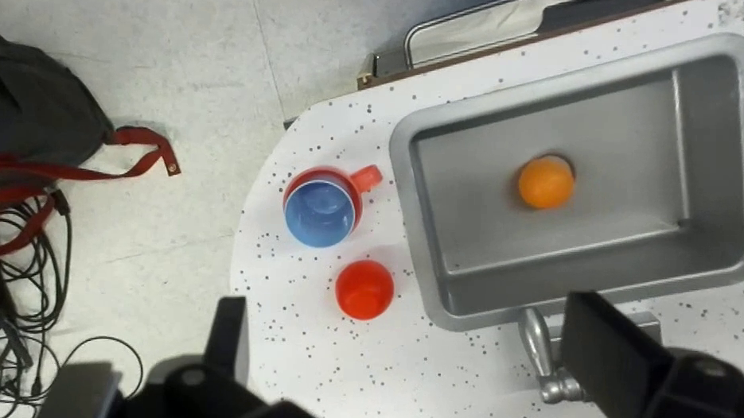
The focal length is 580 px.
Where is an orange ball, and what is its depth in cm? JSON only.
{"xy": [545, 183], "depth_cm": 46.8}
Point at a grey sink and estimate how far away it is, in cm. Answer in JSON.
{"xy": [627, 138], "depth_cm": 47.4}
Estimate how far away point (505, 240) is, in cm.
51.3
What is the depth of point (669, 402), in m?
0.098
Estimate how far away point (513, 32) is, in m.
0.517
